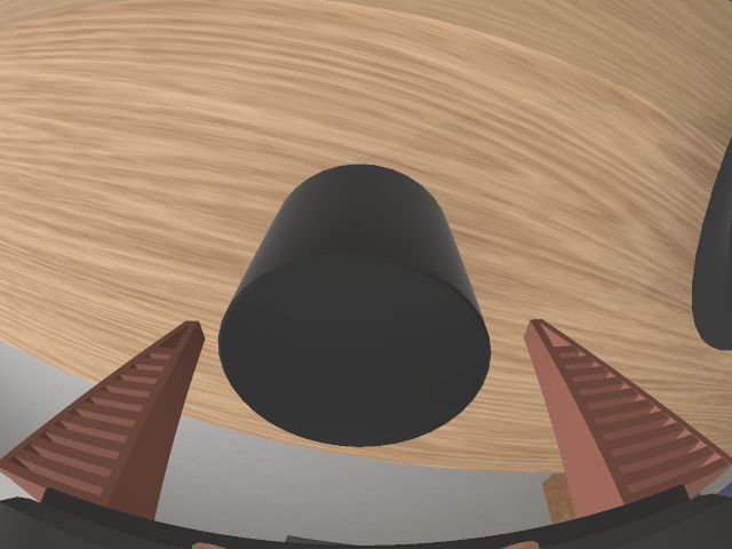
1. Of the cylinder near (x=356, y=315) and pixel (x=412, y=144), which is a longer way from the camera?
Pixel (x=412, y=144) sits farther back.
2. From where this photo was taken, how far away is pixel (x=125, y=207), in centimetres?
Roughly 10.8 centimetres.
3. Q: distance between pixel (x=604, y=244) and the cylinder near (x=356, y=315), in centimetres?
Around 9.7 centimetres.
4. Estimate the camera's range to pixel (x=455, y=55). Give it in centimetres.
It's 8.4 centimetres away.
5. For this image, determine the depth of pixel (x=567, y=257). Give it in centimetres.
Estimated at 11.5 centimetres.
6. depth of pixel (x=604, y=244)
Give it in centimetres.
Roughly 11.2 centimetres from the viewpoint.
